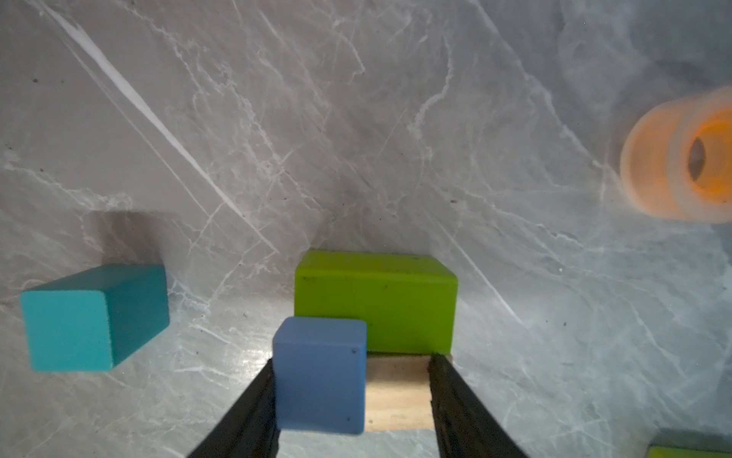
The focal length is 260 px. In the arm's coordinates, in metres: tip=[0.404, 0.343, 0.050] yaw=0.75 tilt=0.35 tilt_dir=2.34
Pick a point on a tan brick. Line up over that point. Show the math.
Tan brick: at (395, 390)
Spot straight below the gripper: (355, 369)
Error right in the image ≈ 0.016 m
Error up in the image ≈ -0.011 m
Image right, in the arm's axes = (cos(yaw), sin(yaw)) = (cos(0.75), sin(0.75)) = (0.732, 0.682)
Image up, in the arm's axes = (-sin(yaw), cos(yaw)) = (-0.682, 0.732)
Move = error right · image right + error up · image up = 0.016 · (0.732, 0.682) + (-0.011) · (-0.682, 0.732) = (0.019, 0.003) m
Target = tip + move = (0.404, 0.343) + (0.019, 0.003) = (0.423, 0.346) m
Distance to move = √(0.019² + 0.003²) = 0.019 m
Lined up before the move (within 0.02 m)? 0.019 < 0.02, so yes
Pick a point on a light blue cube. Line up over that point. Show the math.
Light blue cube: at (318, 374)
Spot straight below the gripper: (355, 369)
Error right in the image ≈ -0.011 m
Error up in the image ≈ 0.007 m
Image right, in the arm's axes = (cos(yaw), sin(yaw)) = (cos(0.75), sin(0.75)) = (0.732, 0.682)
Image up, in the arm's axes = (-sin(yaw), cos(yaw)) = (-0.682, 0.732)
Move = error right · image right + error up · image up = -0.011 · (0.732, 0.682) + 0.007 · (-0.682, 0.732) = (-0.013, -0.002) m
Target = tip + move = (0.404, 0.343) + (-0.013, -0.002) = (0.391, 0.341) m
Distance to move = √((-0.013)² + (-0.002)²) = 0.013 m
Lined up before the move (within 0.02 m)? 0.013 < 0.02, so yes
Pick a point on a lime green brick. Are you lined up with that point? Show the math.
Lime green brick: at (376, 302)
Spot straight below the gripper: (355, 369)
Error right in the image ≈ 0.008 m
Error up in the image ≈ 0.023 m
Image right, in the arm's axes = (cos(yaw), sin(yaw)) = (cos(0.75), sin(0.75)) = (0.732, 0.682)
Image up, in the arm's axes = (-sin(yaw), cos(yaw)) = (-0.682, 0.732)
Move = error right · image right + error up · image up = 0.008 · (0.732, 0.682) + 0.023 · (-0.682, 0.732) = (-0.010, 0.022) m
Target = tip + move = (0.404, 0.343) + (-0.010, 0.022) = (0.394, 0.365) m
Distance to move = √((-0.010)² + 0.022²) = 0.024 m
Lined up (within 0.02 m)? 0.024 ≥ 0.02, so no
